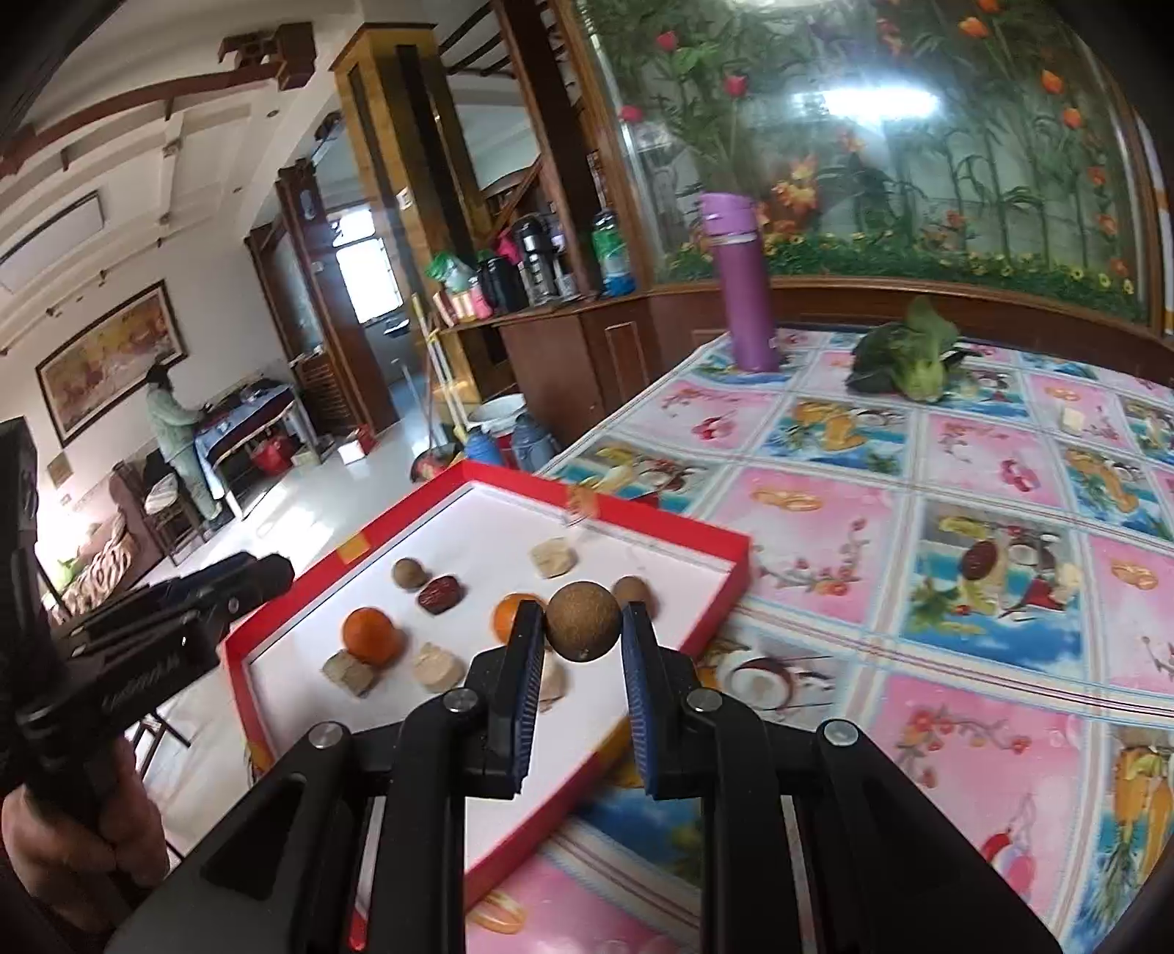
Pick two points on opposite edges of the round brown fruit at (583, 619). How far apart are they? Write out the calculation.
True size ≈ 2.3 cm
Edges: (581, 581), (586, 661)
Size in pixels = √((586 - 581)² + (661 - 581)²) = 80 px
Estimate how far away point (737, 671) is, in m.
0.20
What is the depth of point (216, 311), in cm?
320.3
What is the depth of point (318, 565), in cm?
30.4
